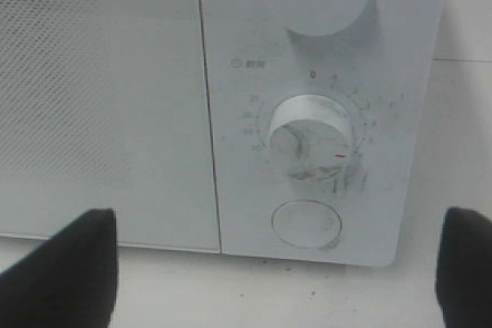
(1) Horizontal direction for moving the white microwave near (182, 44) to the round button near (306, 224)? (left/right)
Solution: Right.
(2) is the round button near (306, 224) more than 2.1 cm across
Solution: Yes.
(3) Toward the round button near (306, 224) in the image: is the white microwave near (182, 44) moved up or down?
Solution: Down.
